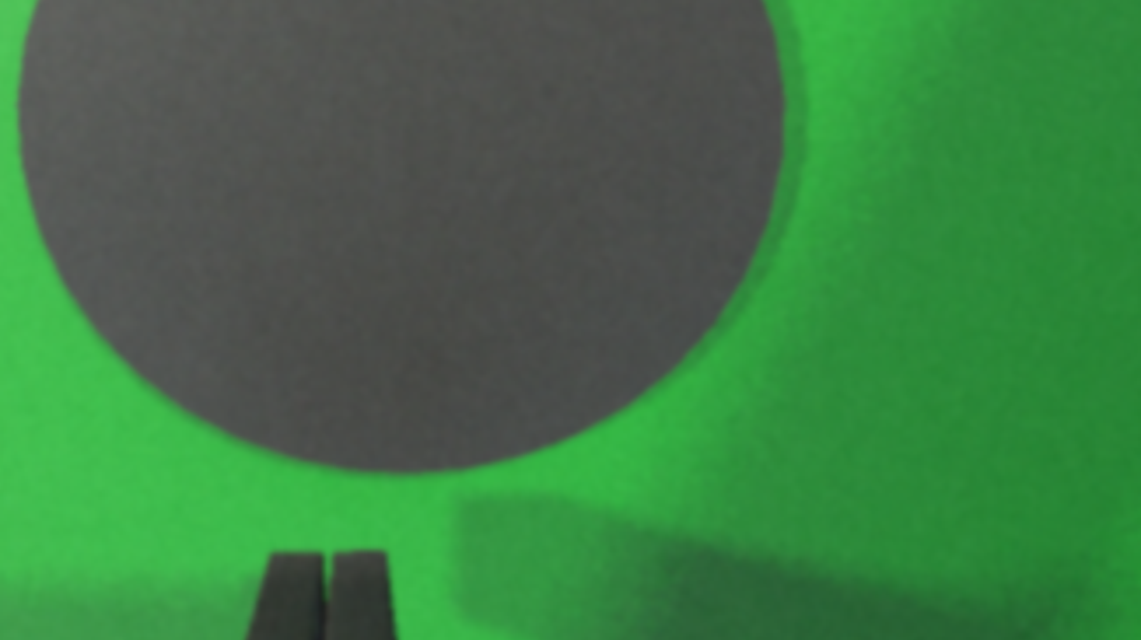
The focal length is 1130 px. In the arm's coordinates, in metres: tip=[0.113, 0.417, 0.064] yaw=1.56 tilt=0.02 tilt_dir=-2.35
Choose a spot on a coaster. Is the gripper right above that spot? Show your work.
Coaster: pixel (400, 113)
Spot straight below the gripper: (342, 500)
Error right in the picture ≈ 0.009 m
Error up in the picture ≈ 0.062 m
Picture right, in the arm's axes = (cos(yaw), sin(yaw)) = (cos(1.56), sin(1.56)) = (0.011, 1.000)
Picture up, in the arm's axes = (-sin(yaw), cos(yaw)) = (-1.000, 0.011)
Move = error right * picture right + error up * picture up = 0.009 * (0.011, 1.000) + 0.062 * (-1.000, 0.011) = (-0.062, 0.010) m
Goal = tip + move = (0.113, 0.417) + (-0.062, 0.010) = (0.051, 0.427) m
Length of the move = sqrt((-0.062)^2 + 0.010^2) = 0.063 m
Lined up (within 0.02 m)? 0.063 >= 0.02, so no
